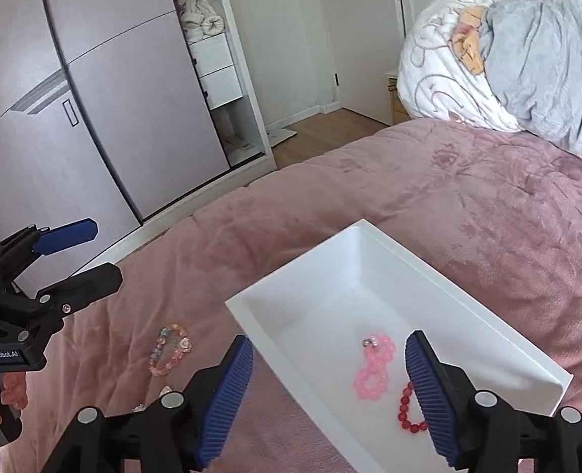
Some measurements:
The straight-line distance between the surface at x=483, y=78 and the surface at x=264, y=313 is 68 cm.
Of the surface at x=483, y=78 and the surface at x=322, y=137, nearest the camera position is the surface at x=483, y=78.
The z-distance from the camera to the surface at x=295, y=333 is 37 cm.
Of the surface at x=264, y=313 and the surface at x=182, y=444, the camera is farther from the surface at x=264, y=313.
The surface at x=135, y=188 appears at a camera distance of 149 cm.
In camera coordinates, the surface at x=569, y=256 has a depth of 34 cm.
